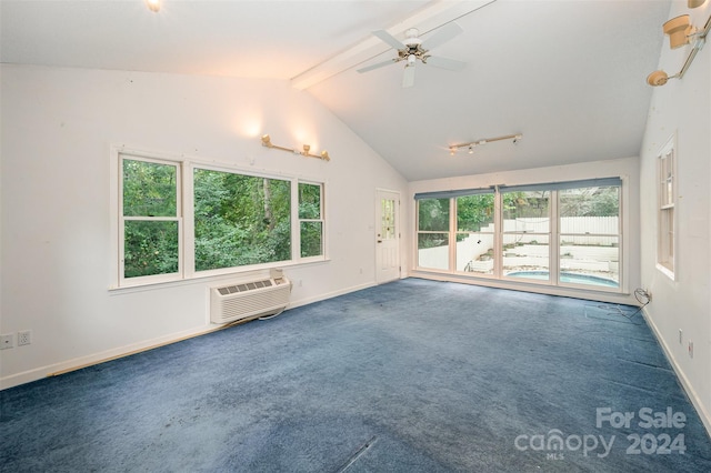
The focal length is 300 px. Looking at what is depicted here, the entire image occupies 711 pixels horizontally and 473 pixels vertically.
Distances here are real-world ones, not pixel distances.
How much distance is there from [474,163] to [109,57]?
550 centimetres

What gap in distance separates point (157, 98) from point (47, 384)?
2819 mm

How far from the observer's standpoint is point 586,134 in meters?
4.41

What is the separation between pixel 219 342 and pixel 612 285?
592cm

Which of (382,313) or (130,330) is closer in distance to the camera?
(130,330)

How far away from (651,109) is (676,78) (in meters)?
1.43

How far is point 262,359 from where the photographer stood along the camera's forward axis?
291cm

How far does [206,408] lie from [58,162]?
2470 millimetres

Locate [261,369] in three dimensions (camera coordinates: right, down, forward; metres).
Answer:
(-0.84, 1.19, 2.71)

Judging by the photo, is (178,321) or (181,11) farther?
(178,321)

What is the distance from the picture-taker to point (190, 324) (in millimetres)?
3525

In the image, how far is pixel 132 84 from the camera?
307 centimetres

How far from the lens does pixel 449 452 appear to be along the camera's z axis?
171 centimetres

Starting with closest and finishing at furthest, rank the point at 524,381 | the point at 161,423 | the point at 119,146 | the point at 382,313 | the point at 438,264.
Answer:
the point at 161,423 → the point at 524,381 → the point at 119,146 → the point at 382,313 → the point at 438,264

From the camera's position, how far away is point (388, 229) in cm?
676

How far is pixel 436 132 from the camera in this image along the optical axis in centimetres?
514

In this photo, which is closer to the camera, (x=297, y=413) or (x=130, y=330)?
(x=297, y=413)

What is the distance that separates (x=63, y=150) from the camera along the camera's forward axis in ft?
8.80

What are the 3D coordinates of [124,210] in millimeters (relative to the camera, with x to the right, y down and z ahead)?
(-2320, -263, 3057)

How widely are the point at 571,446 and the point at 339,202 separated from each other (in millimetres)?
4403

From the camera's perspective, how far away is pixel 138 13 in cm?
213

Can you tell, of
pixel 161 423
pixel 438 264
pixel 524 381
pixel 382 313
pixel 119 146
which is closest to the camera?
pixel 161 423

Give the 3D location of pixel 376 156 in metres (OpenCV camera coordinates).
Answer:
(0.43, -1.67, 6.29)
